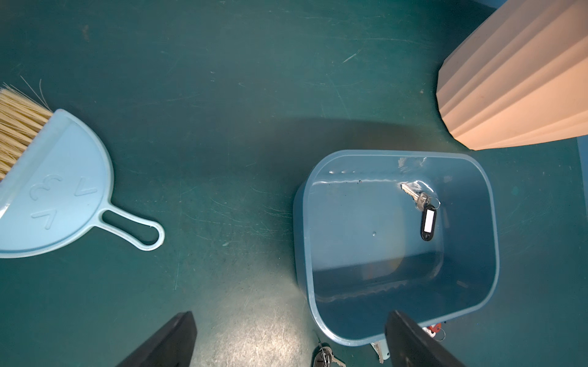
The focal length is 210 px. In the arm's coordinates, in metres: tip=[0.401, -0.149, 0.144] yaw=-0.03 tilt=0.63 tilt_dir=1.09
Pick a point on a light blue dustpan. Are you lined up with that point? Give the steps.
Light blue dustpan: at (54, 190)
Spot straight below the gripper: (253, 257)
Offset right in the image ≈ -0.167 m
Offset up in the image ≈ 0.062 m
Image right, in the arm's axes = (cos(yaw), sin(yaw)) = (cos(-0.03), sin(-0.03)) = (1.000, -0.030)
Image up, in the arm's axes = (-sin(yaw), cos(yaw)) = (0.030, 1.000)
Move = offset right × image right + offset up × image up = -0.167 × (1.000, -0.030) + 0.062 × (0.030, 1.000) = (-0.165, 0.067) m
New position = tip + move = (0.401, -0.149) + (-0.165, 0.067) = (0.236, -0.082) m
Length of the move = √((-0.165)² + 0.067²) = 0.178 m
Lined up (within 0.02 m)? 0.178 ≥ 0.02, so no
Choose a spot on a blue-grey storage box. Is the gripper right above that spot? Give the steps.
Blue-grey storage box: at (304, 242)
Spot straight below the gripper: (253, 257)
Offset right in the image ≈ 0.032 m
Offset up in the image ≈ 0.021 m
Image right, in the arm's axes = (cos(yaw), sin(yaw)) = (cos(-0.03), sin(-0.03)) = (1.000, -0.030)
Image up, in the arm's axes = (-sin(yaw), cos(yaw)) = (0.030, 1.000)
Move = offset right × image right + offset up × image up = 0.032 × (1.000, -0.030) + 0.021 × (0.030, 1.000) = (0.033, 0.020) m
New position = tip + move = (0.401, -0.149) + (0.033, 0.020) = (0.434, -0.129) m
Length of the move = √(0.033² + 0.020²) = 0.039 m
Lined up (within 0.02 m)? 0.039 ≥ 0.02, so no
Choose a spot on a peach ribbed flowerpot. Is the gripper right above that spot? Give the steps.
Peach ribbed flowerpot: at (515, 79)
Spot straight below the gripper: (253, 257)
Offset right in the image ≈ 0.262 m
Offset up in the image ≈ 0.177 m
Image right, in the arm's axes = (cos(yaw), sin(yaw)) = (cos(-0.03), sin(-0.03)) = (1.000, -0.030)
Image up, in the arm's axes = (-sin(yaw), cos(yaw)) = (0.030, 1.000)
Move = offset right × image right + offset up × image up = 0.262 × (1.000, -0.030) + 0.177 × (0.030, 1.000) = (0.267, 0.169) m
New position = tip + move = (0.401, -0.149) + (0.267, 0.169) = (0.668, 0.020) m
Length of the move = √(0.267² + 0.169²) = 0.316 m
Lined up (within 0.02 m)? 0.316 ≥ 0.02, so no
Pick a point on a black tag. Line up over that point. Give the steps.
Black tag: at (429, 222)
Spot straight below the gripper: (253, 257)
Offset right in the image ≈ 0.240 m
Offset up in the image ≈ 0.032 m
Image right, in the arm's axes = (cos(yaw), sin(yaw)) = (cos(-0.03), sin(-0.03)) = (1.000, -0.030)
Image up, in the arm's axes = (-sin(yaw), cos(yaw)) = (0.030, 1.000)
Move = offset right × image right + offset up × image up = 0.240 × (1.000, -0.030) + 0.032 × (0.030, 1.000) = (0.241, 0.025) m
New position = tip + move = (0.401, -0.149) + (0.241, 0.025) = (0.642, -0.124) m
Length of the move = √(0.241² + 0.025²) = 0.242 m
Lined up before moving (within 0.02 m)? 0.242 ≥ 0.02, so no
